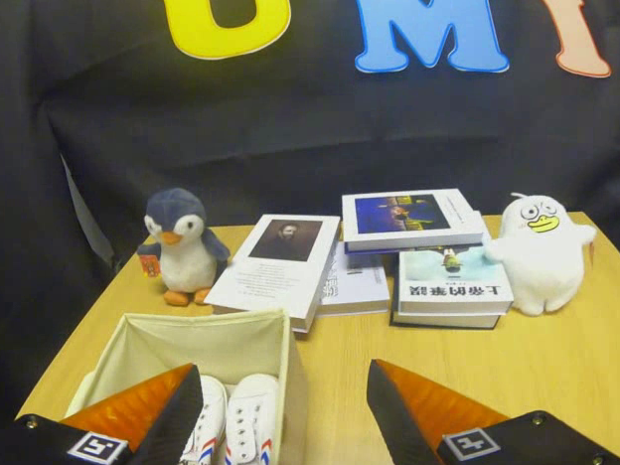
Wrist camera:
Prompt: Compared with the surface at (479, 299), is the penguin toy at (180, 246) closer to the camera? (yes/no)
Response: no

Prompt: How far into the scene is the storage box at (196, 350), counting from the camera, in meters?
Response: 0.341 m

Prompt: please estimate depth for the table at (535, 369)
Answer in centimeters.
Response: 34.4 cm

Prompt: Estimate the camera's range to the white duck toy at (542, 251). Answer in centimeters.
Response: 39.4 cm

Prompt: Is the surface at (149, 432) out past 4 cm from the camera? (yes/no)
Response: yes

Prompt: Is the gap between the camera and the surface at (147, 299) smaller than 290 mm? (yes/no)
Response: no

